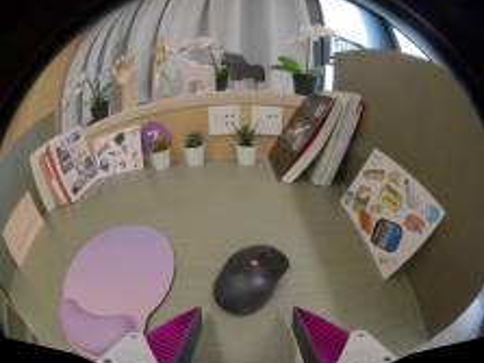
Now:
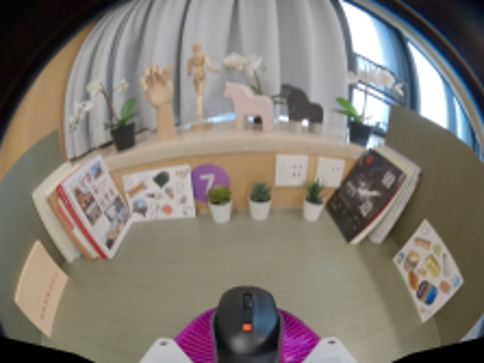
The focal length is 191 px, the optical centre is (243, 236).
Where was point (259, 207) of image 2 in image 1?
[192, 153]
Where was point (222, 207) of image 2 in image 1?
[159, 154]
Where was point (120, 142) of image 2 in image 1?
[96, 115]
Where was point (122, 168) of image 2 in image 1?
[94, 133]
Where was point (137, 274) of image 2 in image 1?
[85, 209]
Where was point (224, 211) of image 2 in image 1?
[163, 159]
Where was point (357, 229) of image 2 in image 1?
[287, 165]
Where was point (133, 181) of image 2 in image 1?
[100, 143]
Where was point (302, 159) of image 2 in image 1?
[234, 109]
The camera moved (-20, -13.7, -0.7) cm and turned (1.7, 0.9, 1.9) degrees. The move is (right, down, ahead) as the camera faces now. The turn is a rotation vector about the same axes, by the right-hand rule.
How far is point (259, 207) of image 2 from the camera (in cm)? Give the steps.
In image 1: (192, 153)
Lens distortion: too large to triangulate
Depth by eye ~ 48.7 cm
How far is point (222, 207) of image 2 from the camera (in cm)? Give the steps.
In image 1: (159, 154)
Lens distortion: too large to triangulate
Depth by eye ~ 47.8 cm
